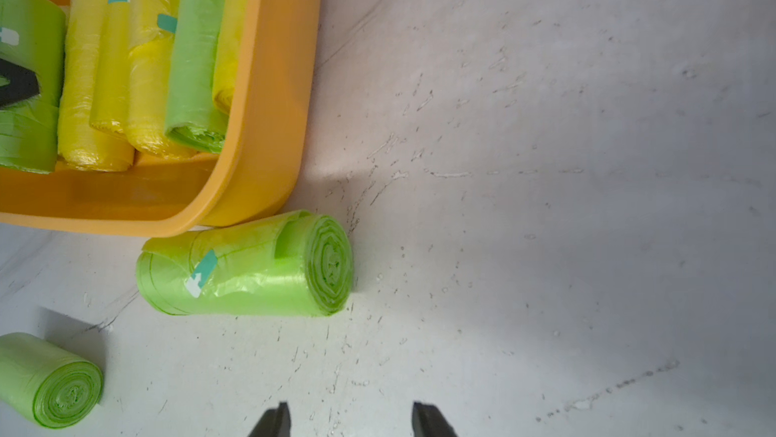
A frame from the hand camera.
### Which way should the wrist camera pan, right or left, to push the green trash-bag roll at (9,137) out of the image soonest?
right

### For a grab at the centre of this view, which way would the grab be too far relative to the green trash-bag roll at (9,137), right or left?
right

